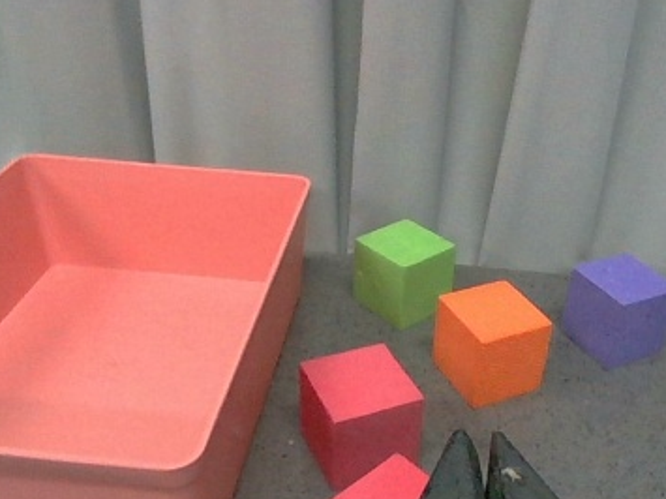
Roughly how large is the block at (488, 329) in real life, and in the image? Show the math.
True size ≈ 8.5 cm
Edges: (478, 285), (506, 398)
Size in the image = √((506 − 478)² + (398 − 285)²) = 116 px
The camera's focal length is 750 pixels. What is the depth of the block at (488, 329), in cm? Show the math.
Depth = focal length × true size ÷ size in the image = 750 × 8.5 ÷ 116 = 55.0 cm
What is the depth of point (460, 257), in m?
0.730
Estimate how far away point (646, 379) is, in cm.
58.0
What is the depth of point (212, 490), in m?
0.385
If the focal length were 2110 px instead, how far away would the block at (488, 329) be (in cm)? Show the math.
Depth = focal length × true size ÷ size in the image = 2110 × 8.5 ÷ 116 = 154.6 cm
